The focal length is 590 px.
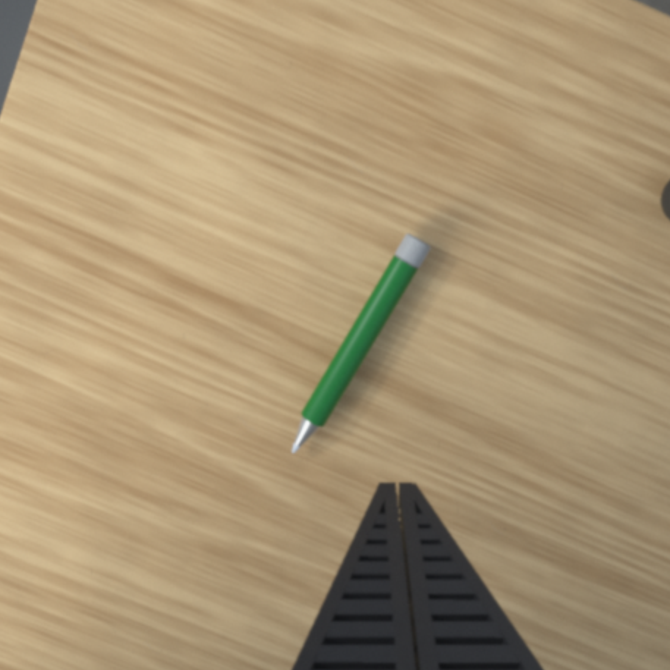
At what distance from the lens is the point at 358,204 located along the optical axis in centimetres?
32.3

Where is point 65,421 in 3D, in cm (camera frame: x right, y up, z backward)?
(-15.8, -5.1, -35.7)

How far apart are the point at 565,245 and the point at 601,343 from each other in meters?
0.060

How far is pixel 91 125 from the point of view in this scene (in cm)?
32.4

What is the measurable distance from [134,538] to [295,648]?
12.1 centimetres

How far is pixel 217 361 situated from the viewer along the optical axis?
34.5cm

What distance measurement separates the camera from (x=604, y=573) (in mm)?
356

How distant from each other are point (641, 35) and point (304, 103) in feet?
0.591

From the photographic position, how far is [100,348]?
1.139ft

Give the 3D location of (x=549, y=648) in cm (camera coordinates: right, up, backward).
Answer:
(13.2, -19.4, -36.7)

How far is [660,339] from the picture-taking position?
327 millimetres

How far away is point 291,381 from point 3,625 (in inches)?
9.50

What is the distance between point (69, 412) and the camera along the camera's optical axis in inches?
14.01

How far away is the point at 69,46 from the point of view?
31.6cm
